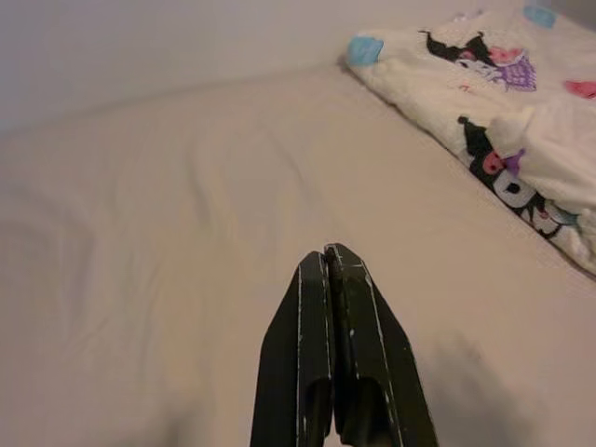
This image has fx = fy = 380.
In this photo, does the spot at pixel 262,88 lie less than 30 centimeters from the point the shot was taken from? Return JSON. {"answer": false}
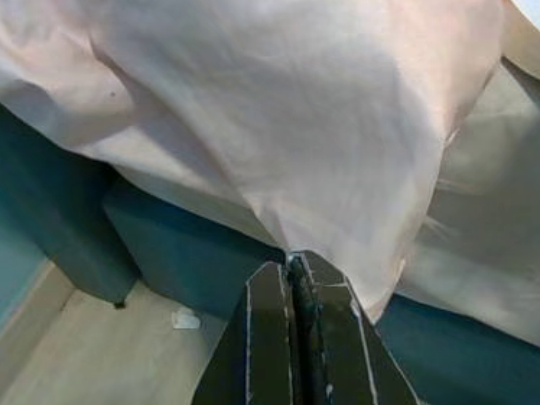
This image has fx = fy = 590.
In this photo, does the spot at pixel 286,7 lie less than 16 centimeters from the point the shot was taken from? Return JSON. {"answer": false}
